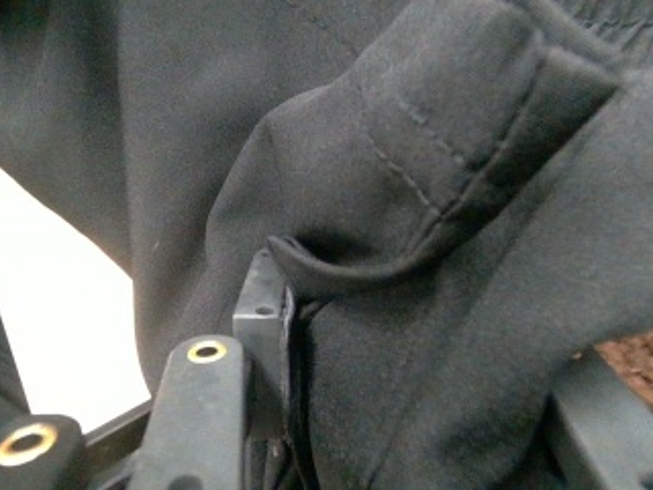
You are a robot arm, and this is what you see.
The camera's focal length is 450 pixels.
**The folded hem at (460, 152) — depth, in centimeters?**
Close to 6.7 centimeters.

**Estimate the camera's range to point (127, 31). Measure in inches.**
It's about 5.6 inches away.

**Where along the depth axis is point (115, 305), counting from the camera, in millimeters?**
It's 261 millimeters away.

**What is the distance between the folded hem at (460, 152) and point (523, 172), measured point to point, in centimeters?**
The distance is about 1.0 centimeters.

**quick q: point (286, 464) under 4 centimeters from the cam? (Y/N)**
N.

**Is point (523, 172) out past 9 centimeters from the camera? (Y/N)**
N.

